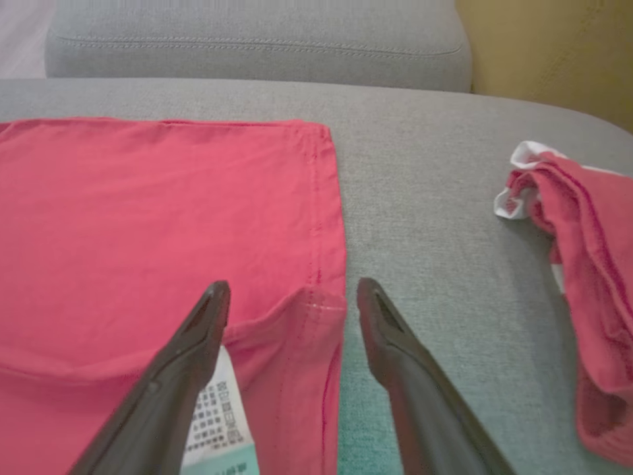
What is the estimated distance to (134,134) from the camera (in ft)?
0.645

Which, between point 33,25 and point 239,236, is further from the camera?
point 33,25

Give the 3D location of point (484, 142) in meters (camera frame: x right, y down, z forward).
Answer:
(0.118, -0.067, 0.245)

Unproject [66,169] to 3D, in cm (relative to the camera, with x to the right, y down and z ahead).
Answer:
(-14.3, -4.0, 17.6)

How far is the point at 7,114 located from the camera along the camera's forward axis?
8.12 inches

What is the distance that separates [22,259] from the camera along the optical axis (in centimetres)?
13.9

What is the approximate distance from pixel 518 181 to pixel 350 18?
0.319m

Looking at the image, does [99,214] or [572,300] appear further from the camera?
[99,214]

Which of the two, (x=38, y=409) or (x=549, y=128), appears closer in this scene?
(x=38, y=409)

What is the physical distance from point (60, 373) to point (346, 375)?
0.112 m

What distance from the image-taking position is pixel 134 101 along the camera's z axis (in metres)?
0.231

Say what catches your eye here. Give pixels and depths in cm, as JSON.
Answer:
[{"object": "white care label", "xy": [215, 416], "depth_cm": 9.1}]

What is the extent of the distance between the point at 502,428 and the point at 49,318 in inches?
7.67

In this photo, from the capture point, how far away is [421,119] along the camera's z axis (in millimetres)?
257

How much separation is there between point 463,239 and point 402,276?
4.6 cm

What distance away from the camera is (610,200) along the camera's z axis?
0.465 feet

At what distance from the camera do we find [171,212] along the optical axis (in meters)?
0.165

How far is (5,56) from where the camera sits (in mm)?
897
